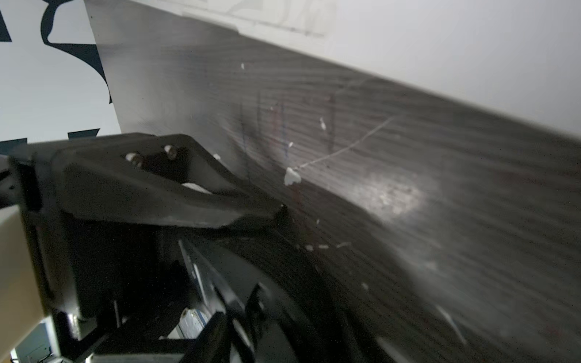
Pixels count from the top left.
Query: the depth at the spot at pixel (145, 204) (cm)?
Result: Maybe 8.7 cm.
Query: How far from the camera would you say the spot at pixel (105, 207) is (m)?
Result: Roughly 0.086 m from the viewpoint.
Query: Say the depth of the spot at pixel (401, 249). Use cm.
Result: The depth is 6.9 cm.
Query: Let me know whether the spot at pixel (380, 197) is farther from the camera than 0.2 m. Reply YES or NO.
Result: NO.
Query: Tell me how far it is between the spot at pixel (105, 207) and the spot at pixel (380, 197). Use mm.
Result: Best guess: 92 mm.
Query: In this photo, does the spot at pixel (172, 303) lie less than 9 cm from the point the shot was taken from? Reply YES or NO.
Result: NO.
